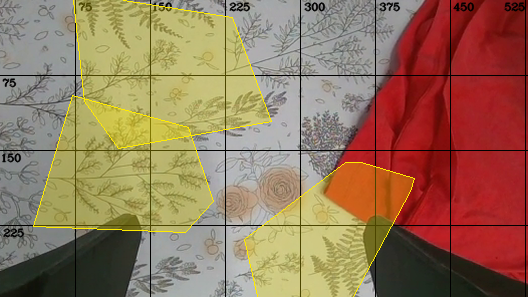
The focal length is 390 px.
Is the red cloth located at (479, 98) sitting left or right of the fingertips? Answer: Right.
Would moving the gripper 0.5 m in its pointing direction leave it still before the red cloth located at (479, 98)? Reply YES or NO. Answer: NO.
